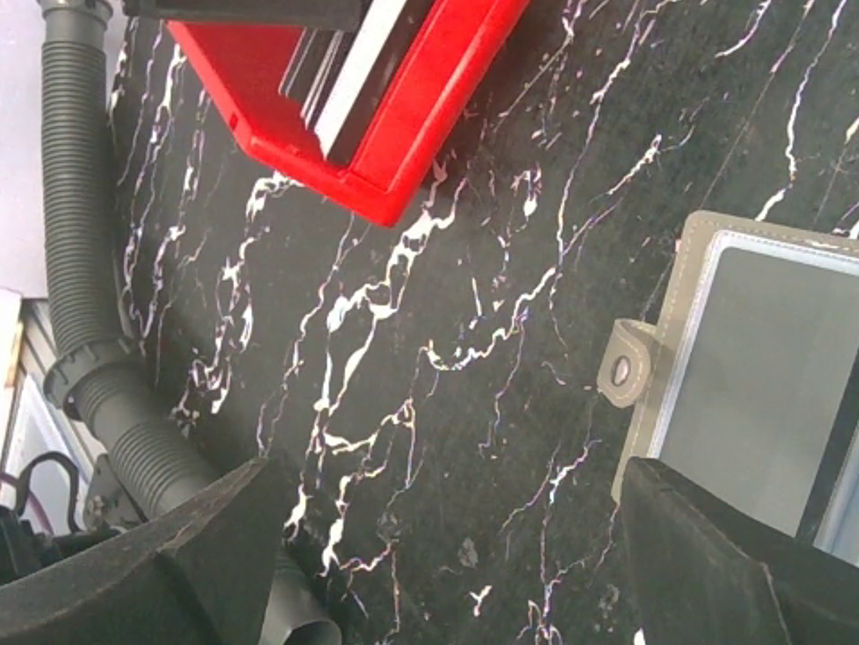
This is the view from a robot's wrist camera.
Left or right: which way must the jaws travel to line up with the red tray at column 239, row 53? Answer in JSON.
=> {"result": "left"}
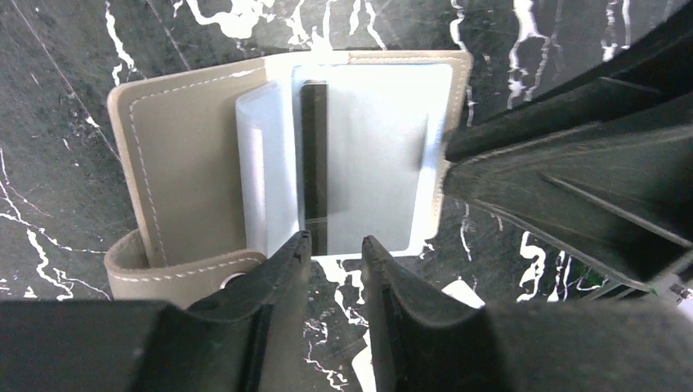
Left or right: which way must the jaws travel to line up with the card holder at column 179, row 120? Answer in JSON.
=> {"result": "left"}
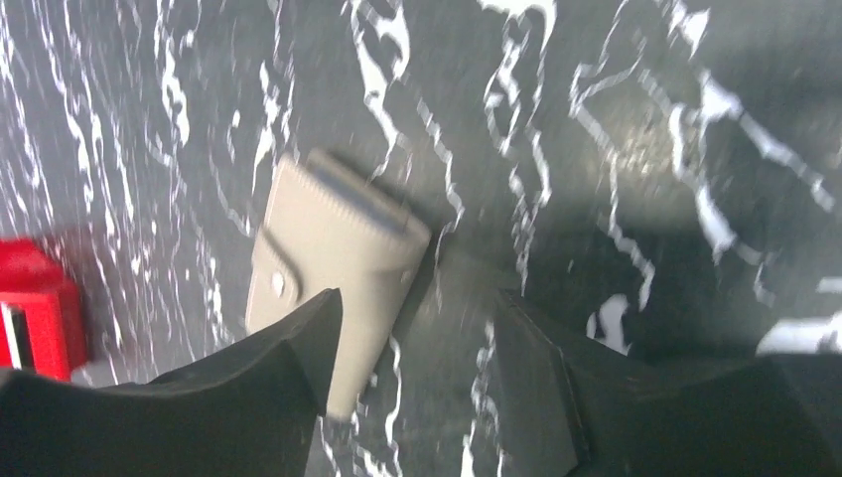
Left or right: which way must the jaws travel to line up with the beige pouch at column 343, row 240? Answer in JSON.
=> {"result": "left"}
